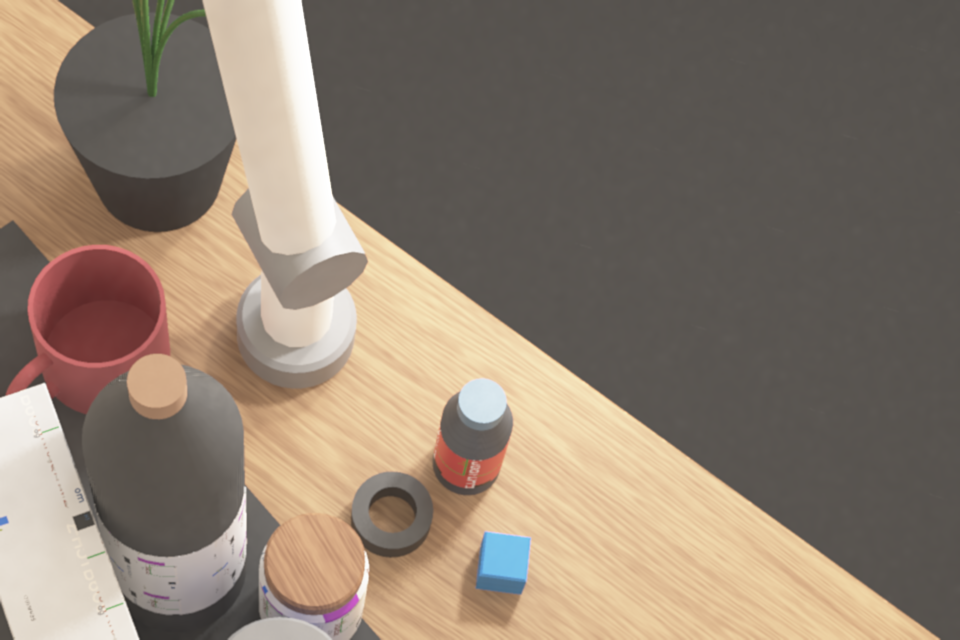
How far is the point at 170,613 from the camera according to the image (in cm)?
127.2

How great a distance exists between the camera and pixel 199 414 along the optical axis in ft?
3.545

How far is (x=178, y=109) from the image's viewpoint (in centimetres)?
134.2

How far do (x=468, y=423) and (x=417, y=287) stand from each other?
178 mm

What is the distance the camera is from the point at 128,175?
4.325 ft

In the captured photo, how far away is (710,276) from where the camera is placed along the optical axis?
7.883 feet

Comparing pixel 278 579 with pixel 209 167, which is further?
pixel 209 167

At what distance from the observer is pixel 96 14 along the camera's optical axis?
2.470 m

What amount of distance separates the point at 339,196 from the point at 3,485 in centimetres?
129.3

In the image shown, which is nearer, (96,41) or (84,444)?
(84,444)

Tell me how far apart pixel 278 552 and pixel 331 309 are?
0.632 ft

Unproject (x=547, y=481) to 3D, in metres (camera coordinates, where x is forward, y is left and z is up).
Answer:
(1.380, -0.046, -0.109)

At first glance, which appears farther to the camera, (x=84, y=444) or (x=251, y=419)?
(x=251, y=419)

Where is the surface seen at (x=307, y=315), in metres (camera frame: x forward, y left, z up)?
(1.321, 0.112, 0.003)

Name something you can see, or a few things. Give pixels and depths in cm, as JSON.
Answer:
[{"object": "bottle", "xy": [169, 491], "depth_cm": 109.2}, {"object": "mug", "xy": [93, 322], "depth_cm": 139.0}]

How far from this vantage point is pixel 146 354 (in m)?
1.311

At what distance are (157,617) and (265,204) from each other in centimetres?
28.6

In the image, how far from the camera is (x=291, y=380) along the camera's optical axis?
137.4 centimetres
